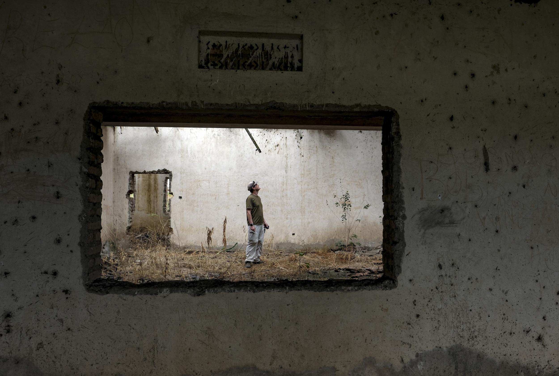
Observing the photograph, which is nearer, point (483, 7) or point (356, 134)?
point (483, 7)

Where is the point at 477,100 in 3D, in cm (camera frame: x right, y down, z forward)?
(153, -67, 265)

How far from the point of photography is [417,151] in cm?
262

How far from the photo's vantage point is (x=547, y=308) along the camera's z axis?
2625 millimetres

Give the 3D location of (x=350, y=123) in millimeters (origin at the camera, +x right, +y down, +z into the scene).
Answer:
(683, -617, 3307)

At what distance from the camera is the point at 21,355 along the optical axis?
2410 millimetres

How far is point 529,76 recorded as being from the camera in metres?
2.67

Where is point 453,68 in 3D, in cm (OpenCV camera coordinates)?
(134, -92, 264)

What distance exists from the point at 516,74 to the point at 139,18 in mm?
2893

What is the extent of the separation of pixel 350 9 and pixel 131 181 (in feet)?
23.6

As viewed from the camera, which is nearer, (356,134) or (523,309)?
(523,309)

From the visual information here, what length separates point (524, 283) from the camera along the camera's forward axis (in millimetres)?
2623

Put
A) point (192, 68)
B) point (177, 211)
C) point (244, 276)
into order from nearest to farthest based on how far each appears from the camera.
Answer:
point (192, 68)
point (244, 276)
point (177, 211)

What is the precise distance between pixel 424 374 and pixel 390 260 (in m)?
0.86

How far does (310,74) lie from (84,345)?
256cm

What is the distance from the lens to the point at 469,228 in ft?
8.59

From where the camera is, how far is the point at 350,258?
293 inches

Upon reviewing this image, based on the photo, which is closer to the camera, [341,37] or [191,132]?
[341,37]

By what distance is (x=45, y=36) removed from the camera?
2475mm

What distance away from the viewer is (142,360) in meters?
2.48

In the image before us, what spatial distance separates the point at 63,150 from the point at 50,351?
142 centimetres

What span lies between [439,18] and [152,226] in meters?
8.31

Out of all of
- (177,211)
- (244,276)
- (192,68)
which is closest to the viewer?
(192,68)
